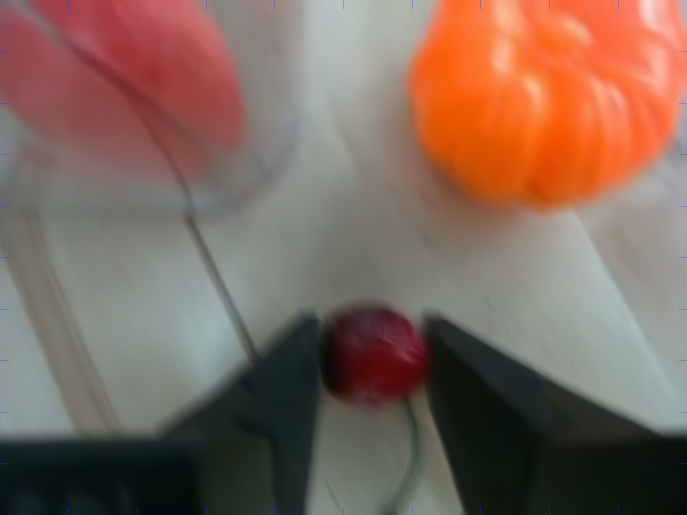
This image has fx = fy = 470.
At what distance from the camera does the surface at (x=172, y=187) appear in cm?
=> 11.5cm
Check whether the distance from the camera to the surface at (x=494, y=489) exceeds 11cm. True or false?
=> false
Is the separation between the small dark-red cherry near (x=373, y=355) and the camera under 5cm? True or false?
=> false
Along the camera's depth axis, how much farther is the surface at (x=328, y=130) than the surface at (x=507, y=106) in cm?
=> 3.5cm
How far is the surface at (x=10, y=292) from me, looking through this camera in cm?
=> 11.2cm
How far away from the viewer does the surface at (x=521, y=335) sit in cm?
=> 11.3cm
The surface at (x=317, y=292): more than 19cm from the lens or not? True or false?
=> false
